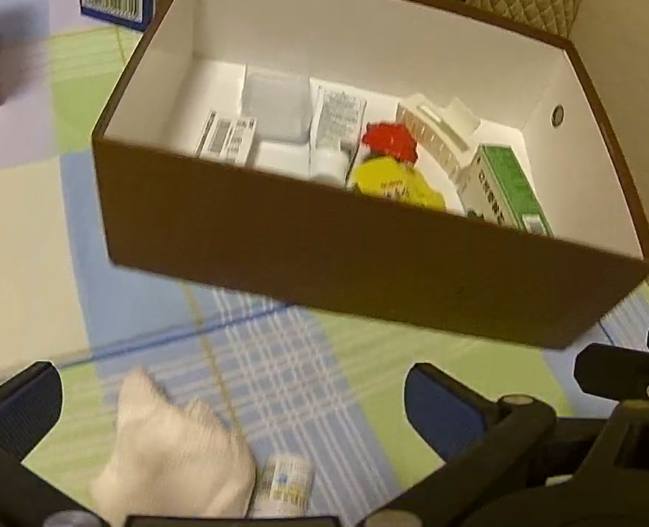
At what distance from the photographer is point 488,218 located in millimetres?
406

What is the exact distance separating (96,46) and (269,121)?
0.629 ft

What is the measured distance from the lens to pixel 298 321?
35.6 centimetres

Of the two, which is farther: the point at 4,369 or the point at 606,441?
the point at 4,369

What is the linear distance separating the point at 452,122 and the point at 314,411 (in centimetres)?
27.8

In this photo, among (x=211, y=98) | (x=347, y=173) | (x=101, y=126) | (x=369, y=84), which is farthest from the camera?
(x=369, y=84)

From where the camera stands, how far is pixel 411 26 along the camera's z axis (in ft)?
1.44

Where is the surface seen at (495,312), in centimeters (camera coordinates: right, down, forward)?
(11.3, 3.2, 34.6)

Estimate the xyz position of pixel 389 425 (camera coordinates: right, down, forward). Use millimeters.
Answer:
(42, 100, 329)

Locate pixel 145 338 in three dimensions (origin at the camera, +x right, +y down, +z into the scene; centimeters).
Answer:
(-10.9, 4.7, 32.2)

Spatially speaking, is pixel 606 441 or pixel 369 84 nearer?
pixel 606 441

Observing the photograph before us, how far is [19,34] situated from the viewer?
45.3 cm

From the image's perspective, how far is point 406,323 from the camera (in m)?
0.37

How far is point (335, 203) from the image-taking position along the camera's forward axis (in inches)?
10.70

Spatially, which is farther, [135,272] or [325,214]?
[135,272]

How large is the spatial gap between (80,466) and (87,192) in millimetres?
199

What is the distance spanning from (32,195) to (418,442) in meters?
0.32

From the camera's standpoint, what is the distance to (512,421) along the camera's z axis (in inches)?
3.68

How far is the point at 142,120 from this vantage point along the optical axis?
13.50 inches

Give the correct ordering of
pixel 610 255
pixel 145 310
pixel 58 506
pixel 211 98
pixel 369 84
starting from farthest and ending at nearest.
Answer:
pixel 369 84
pixel 211 98
pixel 145 310
pixel 610 255
pixel 58 506

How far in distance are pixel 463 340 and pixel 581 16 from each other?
0.82 meters

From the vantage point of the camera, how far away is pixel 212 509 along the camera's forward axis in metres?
0.25

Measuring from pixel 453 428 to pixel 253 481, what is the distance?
17.4cm
